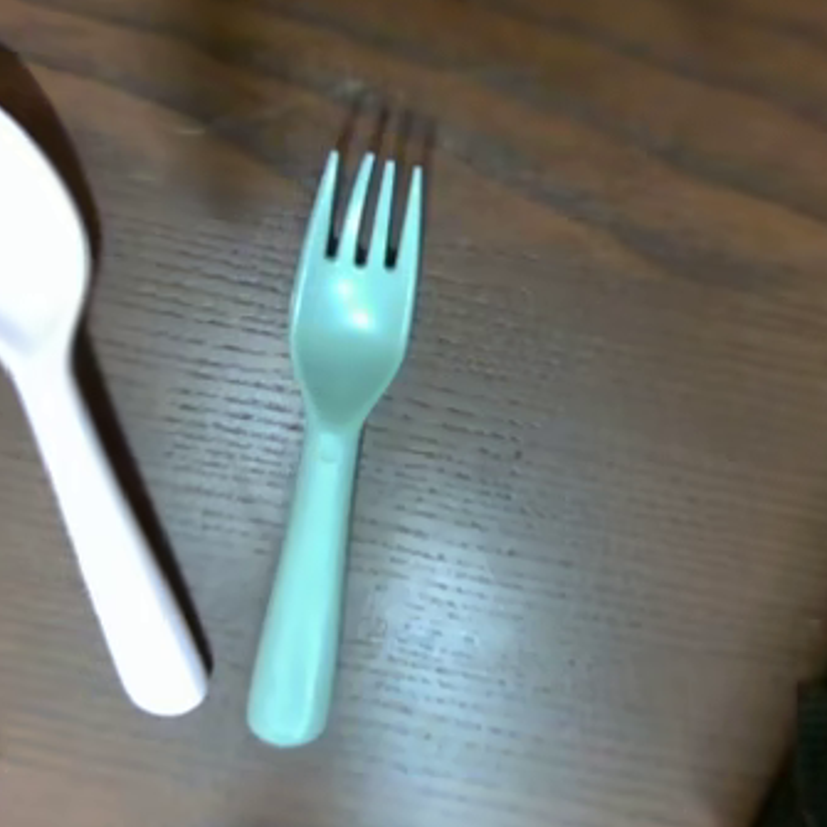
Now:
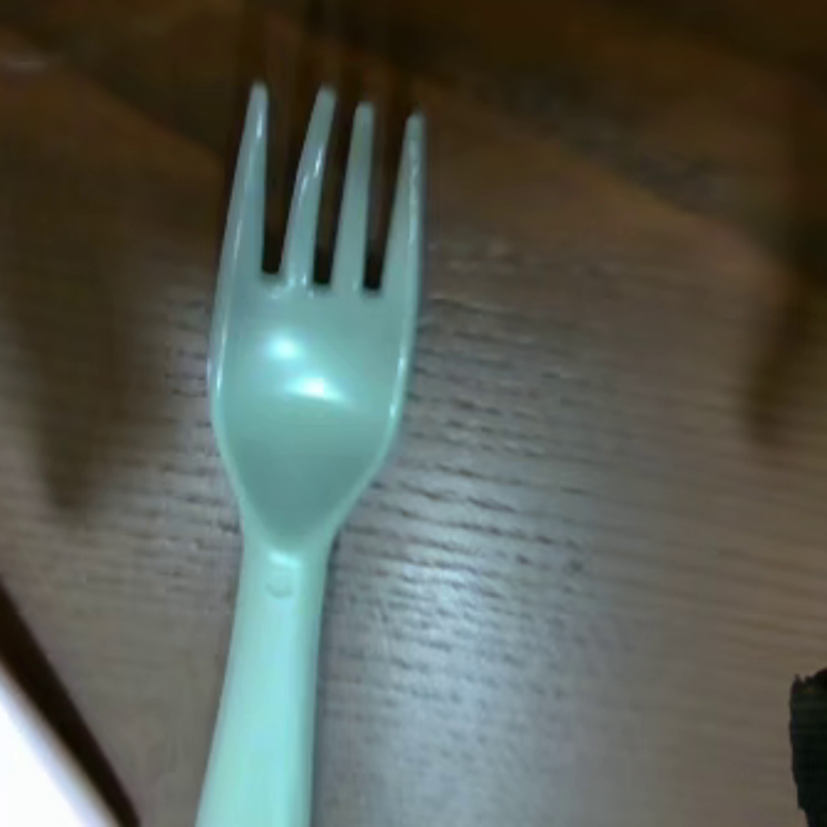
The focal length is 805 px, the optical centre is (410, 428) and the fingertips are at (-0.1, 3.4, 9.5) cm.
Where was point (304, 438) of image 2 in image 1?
[348, 353]
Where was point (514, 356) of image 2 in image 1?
[475, 311]
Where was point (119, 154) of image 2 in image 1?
[244, 185]
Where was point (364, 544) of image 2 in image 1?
[378, 439]
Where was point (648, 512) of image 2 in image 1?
[562, 417]
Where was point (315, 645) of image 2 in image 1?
[348, 504]
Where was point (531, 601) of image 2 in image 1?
[489, 481]
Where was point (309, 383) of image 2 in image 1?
[352, 318]
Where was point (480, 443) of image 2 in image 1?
[454, 368]
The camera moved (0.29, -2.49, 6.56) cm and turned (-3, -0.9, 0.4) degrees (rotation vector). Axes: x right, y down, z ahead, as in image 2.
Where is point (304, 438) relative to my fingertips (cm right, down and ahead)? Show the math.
Same point in image 1: (348, 353)
Lens distortion: small
With the camera's turn undone = (348, 353) rotated by (3, 0.9, -0.4) degrees = (360, 311)
Disparity in y = 311 − 438 = -127 px
Pixels from centre = 311 − 428 = -117 px
Depth = (focal length × move down − pixels from centre × move ahead) ÷ disparity = (805 × (-2.49) − (-117) × 6.56) ÷ (-127) = (-2004.45 − (-767.52)) ÷ (-127) = -1236.93 ÷ (-127) = 9.7 cm
Right of the camera = (x − centre x) × depth ÷ focal length = (304 − 410) × 9.7 ÷ 805 = -1.3 cm
Down from the camera = (y − centre y) × depth ÷ focal length = (438 − 428) × 9.7 ÷ 805 = 0.1 cm
From the fingertips = (right, down, depth) − fingertips = (-1.3, 0.1, 9.7) − (-0.1, 3.4, 9.5) = (-1.2, -3.3, 0.2) cm
Between the fingers? no
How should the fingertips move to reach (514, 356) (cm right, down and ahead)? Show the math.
Same point in image 1: (475, 311)
Lens distortion: small
With the camera's turn undone = (475, 311) rotated by (3, 0.9, -0.4) degrees = (487, 267)
Disparity in y = 267 − 356 = -89 px
Pixels from centre = 267 − 428 = -161 px
Depth = (focal length × move down − pixels from centre × move ahead) ÷ disparity = (805 × (-2.49) − (-161) × 6.56) ÷ (-89) = (-2004.45 − (-1056.16)) ÷ (-89) = -948.29 ÷ (-89) = 10.7 cm
Right of the camera = (x − centre x) × depth ÷ focal length = (514 − 410) × 10.7 ÷ 805 = 1.4 cm
Down from the camera = (y − centre y) × depth ÷ focal length = (356 − 428) × 10.7 ÷ 805 = -1.0 cm
From the fingertips = (right, down, depth) − fingertips = (1.4, -1.0, 10.7) − (-0.1, 3.4, 9.5) = (1.5, -4.4, 1.2) cm
Between the fingers? no
